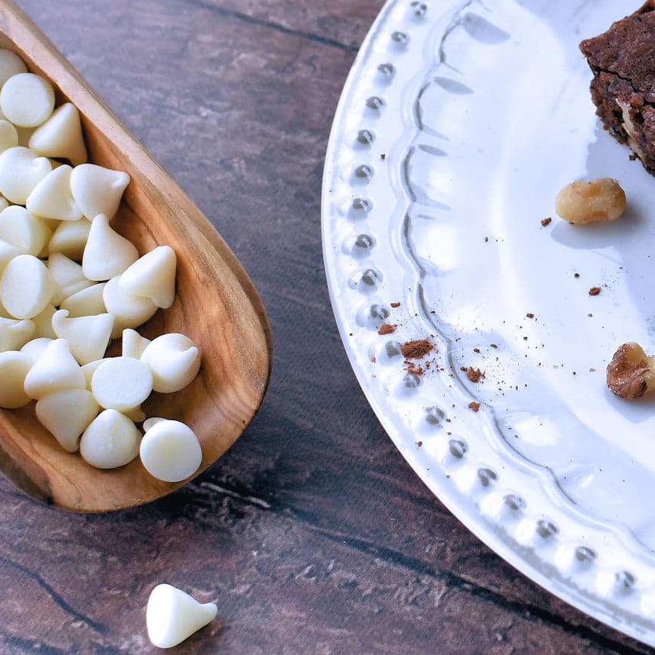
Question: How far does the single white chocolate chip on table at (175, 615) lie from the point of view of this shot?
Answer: About 22.4 centimeters

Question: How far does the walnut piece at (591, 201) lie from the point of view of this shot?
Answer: About 24.0 centimeters

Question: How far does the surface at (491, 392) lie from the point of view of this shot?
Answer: About 23.2 centimeters

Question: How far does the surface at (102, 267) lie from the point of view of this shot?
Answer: About 23.8 centimeters

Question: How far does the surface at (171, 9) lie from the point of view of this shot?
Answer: About 28.7 centimeters

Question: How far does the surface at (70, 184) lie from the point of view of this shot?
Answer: About 24.1 centimeters

